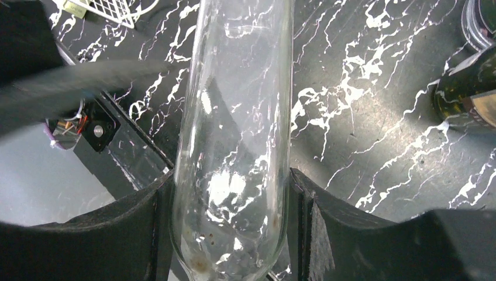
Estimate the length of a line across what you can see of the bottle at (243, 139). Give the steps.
Real span ≈ 5.2 cm
Edge pixels: (180, 137), (289, 142)
Span in the image = √((289 − 180)² + (142 − 137)²) = 109 px
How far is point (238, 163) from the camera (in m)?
0.111
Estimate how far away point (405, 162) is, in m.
0.283
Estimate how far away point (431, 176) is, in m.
0.275
